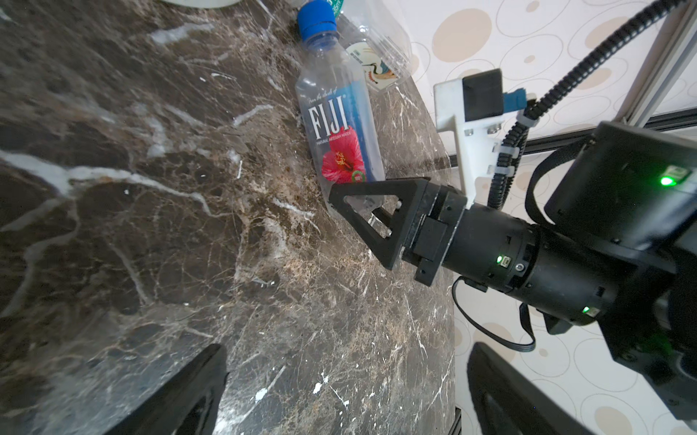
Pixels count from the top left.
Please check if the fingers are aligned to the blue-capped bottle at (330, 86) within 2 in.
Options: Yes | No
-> No
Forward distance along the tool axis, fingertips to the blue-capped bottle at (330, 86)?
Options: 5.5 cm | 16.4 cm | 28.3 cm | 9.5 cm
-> 16.4 cm
